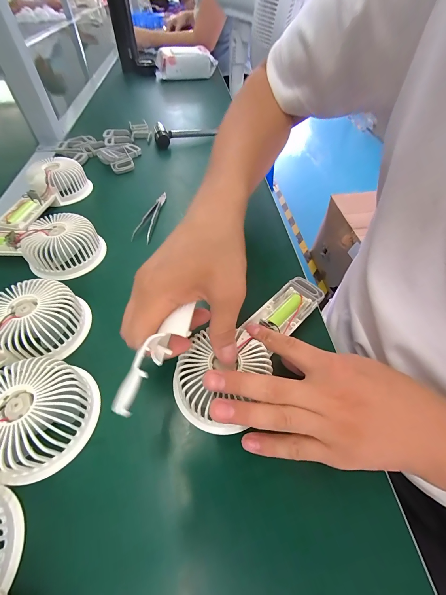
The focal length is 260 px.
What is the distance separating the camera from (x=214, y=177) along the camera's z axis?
0.22m

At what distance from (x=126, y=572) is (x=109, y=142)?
2.072ft

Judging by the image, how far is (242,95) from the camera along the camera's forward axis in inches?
10.89

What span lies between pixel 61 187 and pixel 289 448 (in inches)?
17.88

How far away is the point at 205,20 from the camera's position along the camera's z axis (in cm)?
108.3

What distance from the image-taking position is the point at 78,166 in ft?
1.38

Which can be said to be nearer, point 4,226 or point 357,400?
point 357,400

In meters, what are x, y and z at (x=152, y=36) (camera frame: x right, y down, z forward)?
(-0.337, -1.235, 1.231)

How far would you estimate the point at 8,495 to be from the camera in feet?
0.60

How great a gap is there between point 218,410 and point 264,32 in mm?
881

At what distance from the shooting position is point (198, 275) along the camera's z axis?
17.8 cm

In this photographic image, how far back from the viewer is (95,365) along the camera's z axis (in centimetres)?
31.8

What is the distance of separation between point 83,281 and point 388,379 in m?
0.33

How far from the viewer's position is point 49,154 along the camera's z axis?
20.70 inches

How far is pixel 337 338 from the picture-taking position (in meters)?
0.33

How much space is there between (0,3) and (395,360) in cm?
118.6

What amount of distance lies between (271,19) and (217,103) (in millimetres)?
382

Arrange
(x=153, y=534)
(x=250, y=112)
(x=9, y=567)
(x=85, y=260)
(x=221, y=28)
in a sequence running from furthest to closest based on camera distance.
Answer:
(x=221, y=28), (x=85, y=260), (x=250, y=112), (x=153, y=534), (x=9, y=567)

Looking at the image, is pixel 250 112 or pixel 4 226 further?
pixel 4 226

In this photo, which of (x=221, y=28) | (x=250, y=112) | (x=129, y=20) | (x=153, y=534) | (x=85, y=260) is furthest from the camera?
(x=221, y=28)

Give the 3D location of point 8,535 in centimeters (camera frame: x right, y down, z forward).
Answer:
(-13.6, 15.1, 16.4)

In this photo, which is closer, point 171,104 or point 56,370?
point 56,370

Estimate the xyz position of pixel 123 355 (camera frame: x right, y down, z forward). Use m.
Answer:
(-0.131, 0.076, 0.342)
